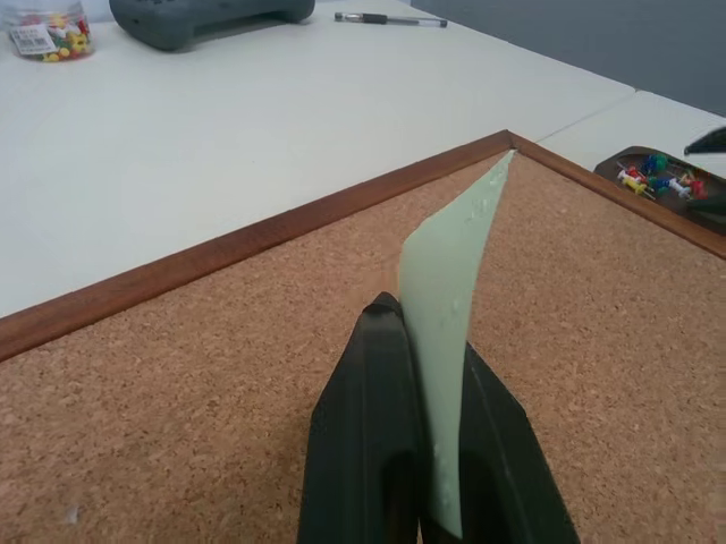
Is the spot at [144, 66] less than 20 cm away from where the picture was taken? no
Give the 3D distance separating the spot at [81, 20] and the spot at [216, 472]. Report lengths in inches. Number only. 16.3
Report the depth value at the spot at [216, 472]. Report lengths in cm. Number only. 12.6
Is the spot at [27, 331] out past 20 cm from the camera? no
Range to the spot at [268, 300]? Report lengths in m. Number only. 0.176
